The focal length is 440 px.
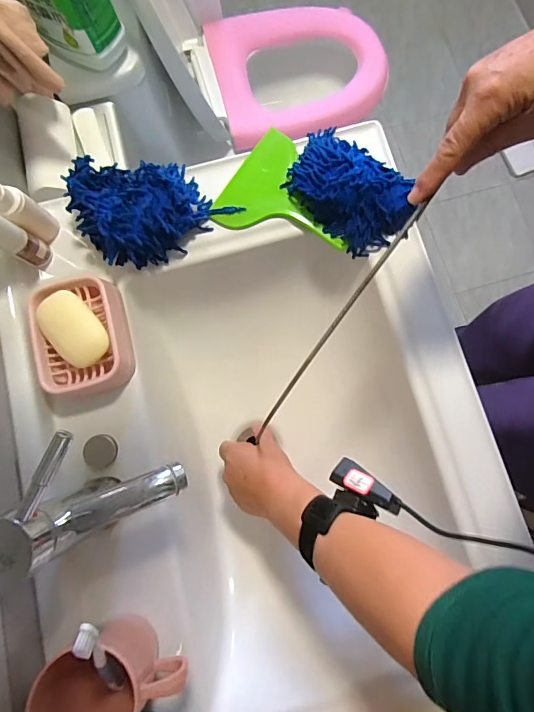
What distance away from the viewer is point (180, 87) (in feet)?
2.417

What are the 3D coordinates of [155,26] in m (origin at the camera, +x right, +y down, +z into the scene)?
(-0.171, -0.508, 0.633)

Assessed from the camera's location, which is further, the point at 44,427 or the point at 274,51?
the point at 274,51

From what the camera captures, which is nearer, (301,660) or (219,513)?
(301,660)

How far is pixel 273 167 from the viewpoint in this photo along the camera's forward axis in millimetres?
506

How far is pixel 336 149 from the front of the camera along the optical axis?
0.484m

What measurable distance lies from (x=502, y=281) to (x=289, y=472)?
42.67 inches

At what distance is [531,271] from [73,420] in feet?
4.214

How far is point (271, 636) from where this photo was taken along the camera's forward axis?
501mm

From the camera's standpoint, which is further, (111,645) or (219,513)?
(219,513)

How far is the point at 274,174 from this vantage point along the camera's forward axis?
1.661 feet

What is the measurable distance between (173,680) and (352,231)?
44.8 cm

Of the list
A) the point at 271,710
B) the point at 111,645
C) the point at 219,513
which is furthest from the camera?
the point at 219,513

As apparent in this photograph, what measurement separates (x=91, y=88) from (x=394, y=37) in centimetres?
122.3

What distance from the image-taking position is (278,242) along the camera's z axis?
516mm

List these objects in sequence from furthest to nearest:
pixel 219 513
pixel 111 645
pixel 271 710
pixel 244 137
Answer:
pixel 244 137, pixel 219 513, pixel 271 710, pixel 111 645

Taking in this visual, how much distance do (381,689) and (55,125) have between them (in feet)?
2.644

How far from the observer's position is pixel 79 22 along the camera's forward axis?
1.862ft

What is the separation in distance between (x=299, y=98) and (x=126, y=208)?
0.815 meters

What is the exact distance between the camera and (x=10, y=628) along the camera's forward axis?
41.7 cm

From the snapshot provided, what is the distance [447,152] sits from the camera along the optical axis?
0.942ft

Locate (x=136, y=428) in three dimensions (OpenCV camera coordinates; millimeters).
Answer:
(-146, 78, 515)

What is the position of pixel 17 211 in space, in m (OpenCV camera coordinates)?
(-0.256, -0.152, 0.453)
